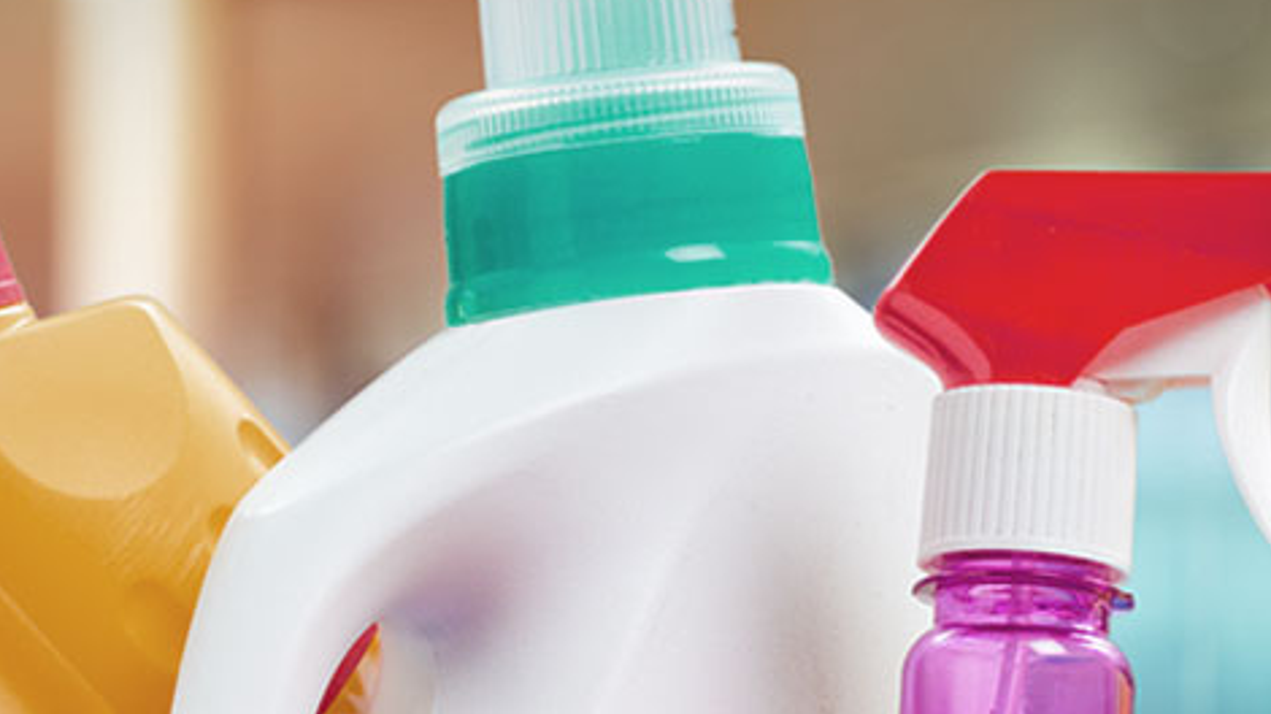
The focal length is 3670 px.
Could you estimate how far the green bottle cap located at <615, 106> is from the camera? (in centimetres) Answer in JSON.
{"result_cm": 77.8}

From this vantage point, how far off is the white cap located at <607, 20>? (in centimetres) Answer in JSON.
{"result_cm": 79.9}

Tell me the distance from the viewpoint to the white detergent bottle located at <609, 444>. (in centimetres) Answer in JSON.
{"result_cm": 74.2}

